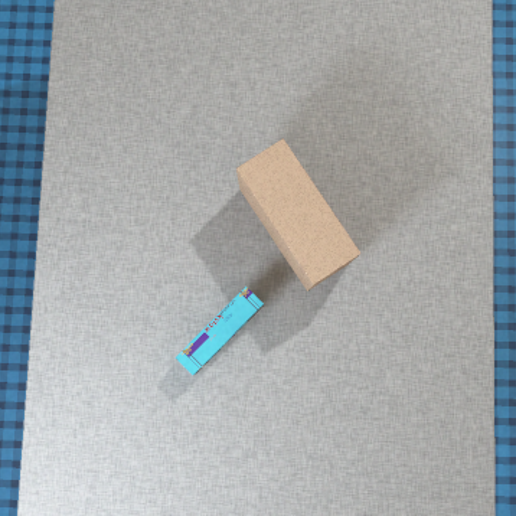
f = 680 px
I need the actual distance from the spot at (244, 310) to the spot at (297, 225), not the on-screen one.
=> 0.174 meters
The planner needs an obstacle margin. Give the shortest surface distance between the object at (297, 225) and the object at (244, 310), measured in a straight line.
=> 0.076 meters
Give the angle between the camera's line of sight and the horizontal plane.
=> 83 deg
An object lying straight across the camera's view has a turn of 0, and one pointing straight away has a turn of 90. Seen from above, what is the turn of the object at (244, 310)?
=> 45 deg
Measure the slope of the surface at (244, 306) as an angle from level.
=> 1 deg
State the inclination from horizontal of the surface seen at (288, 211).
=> 0 deg
